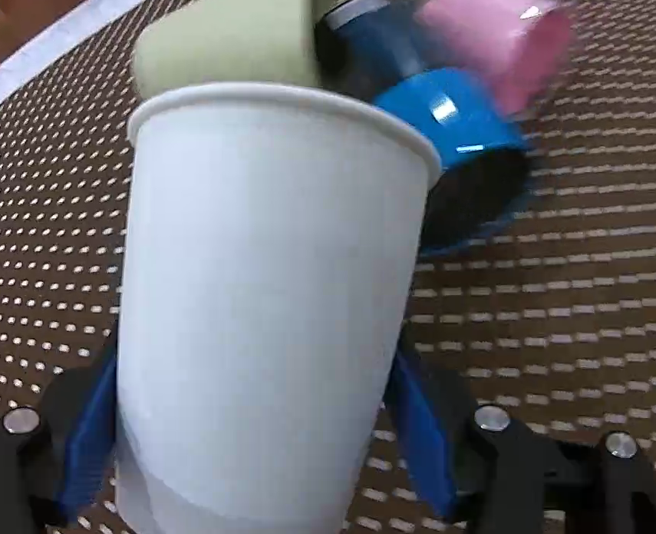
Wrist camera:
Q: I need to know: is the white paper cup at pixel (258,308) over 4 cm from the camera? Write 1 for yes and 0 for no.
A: 1
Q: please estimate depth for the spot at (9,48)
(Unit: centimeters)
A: 38.4
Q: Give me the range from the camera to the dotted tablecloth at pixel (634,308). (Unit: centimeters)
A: 17.5
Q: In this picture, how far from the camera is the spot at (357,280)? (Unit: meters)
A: 0.084
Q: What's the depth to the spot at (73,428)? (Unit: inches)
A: 2.9
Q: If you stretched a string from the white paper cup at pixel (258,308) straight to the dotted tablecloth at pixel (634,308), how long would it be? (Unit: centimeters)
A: 17.7
